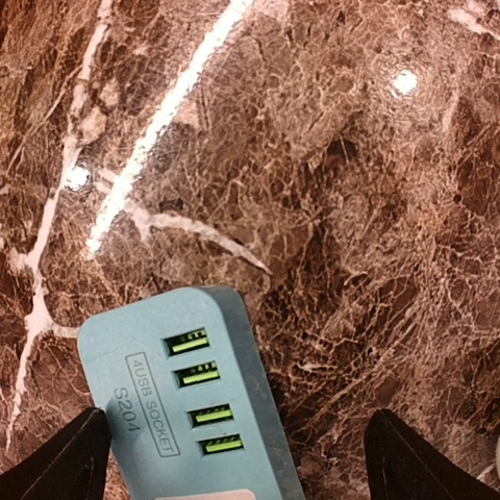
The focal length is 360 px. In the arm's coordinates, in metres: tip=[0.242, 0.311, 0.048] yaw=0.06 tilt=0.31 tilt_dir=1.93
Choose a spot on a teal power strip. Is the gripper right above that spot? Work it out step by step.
Teal power strip: pixel (175, 370)
Spot straight below the gripper: (239, 432)
Error right in the picture ≈ -0.018 m
Error up in the picture ≈ 0.020 m
Picture right, in the arm's axes = (cos(yaw), sin(yaw)) = (cos(0.06), sin(0.06)) = (0.998, 0.060)
Picture up, in the arm's axes = (-sin(yaw), cos(yaw)) = (-0.060, 0.998)
Move = error right × picture right + error up × picture up = -0.018 × (0.998, 0.060) + 0.020 × (-0.060, 0.998) = (-0.019, 0.019) m
New position = tip + move = (0.242, 0.311) + (-0.019, 0.019) = (0.223, 0.330) m
Distance to move = √((-0.019)² + 0.019²) = 0.027 m
Lined up (within 0.02 m)? 0.027 ≥ 0.02, so no
